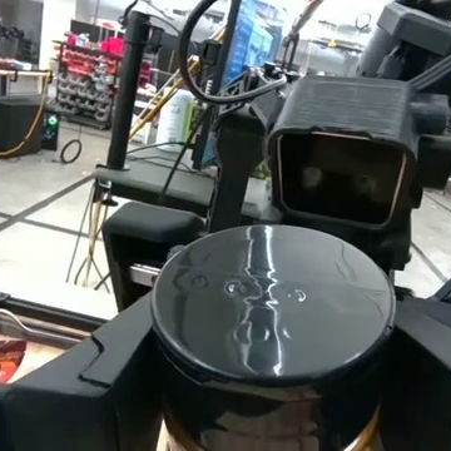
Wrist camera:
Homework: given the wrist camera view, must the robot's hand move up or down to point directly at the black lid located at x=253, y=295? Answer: up
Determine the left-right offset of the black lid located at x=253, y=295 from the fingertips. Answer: left by 5 millimetres
